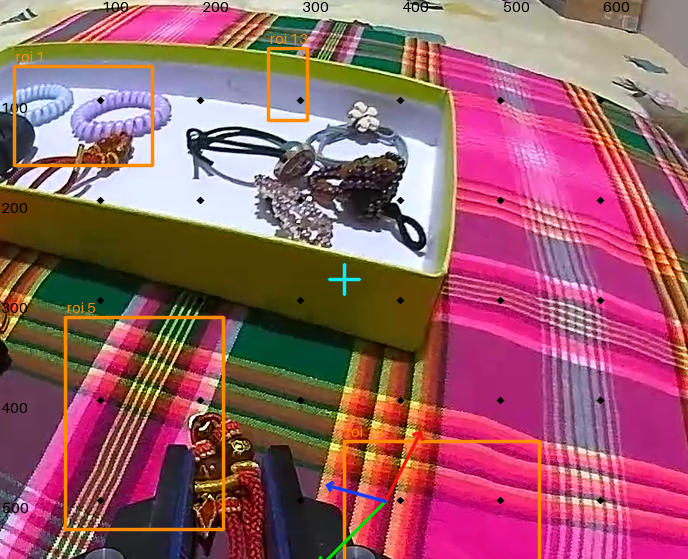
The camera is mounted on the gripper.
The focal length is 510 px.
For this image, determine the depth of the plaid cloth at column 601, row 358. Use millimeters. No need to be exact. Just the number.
182
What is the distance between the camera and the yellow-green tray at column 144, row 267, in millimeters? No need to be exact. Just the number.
164
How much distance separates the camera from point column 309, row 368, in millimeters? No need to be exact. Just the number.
156
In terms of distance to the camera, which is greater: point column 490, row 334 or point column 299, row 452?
point column 490, row 334
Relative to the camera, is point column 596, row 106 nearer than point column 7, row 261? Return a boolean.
false
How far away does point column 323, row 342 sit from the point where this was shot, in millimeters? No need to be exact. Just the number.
164
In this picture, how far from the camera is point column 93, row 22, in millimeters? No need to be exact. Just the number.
388
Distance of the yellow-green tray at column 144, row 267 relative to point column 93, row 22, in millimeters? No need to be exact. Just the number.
359
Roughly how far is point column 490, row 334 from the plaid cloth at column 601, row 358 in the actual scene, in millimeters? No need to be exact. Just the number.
51
